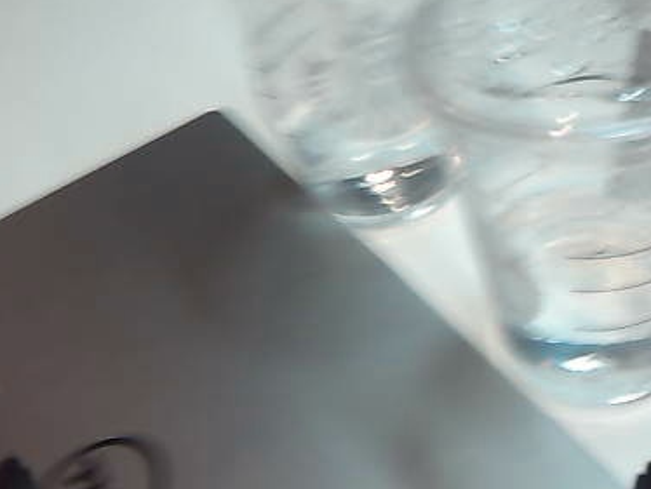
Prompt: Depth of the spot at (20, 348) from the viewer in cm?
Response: 30.0

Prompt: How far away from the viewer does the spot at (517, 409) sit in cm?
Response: 22.7

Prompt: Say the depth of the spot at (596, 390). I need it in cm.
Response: 23.7

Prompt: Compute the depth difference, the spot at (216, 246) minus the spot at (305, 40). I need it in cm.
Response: 4.7

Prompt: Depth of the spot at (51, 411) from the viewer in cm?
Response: 27.5

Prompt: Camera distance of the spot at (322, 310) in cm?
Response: 27.5

